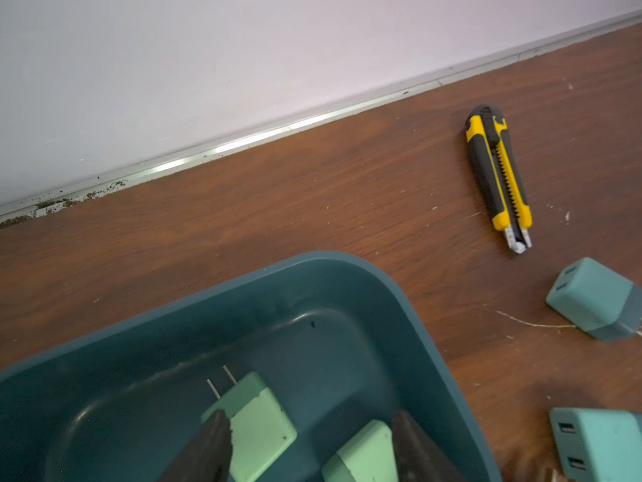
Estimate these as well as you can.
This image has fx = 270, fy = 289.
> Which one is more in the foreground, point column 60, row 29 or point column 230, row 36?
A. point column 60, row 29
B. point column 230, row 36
A. point column 60, row 29
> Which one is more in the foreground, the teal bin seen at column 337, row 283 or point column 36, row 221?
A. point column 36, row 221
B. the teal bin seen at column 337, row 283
B. the teal bin seen at column 337, row 283
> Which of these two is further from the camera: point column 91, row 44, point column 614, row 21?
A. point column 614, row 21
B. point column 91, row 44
A. point column 614, row 21
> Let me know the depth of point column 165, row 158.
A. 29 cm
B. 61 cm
A. 29 cm
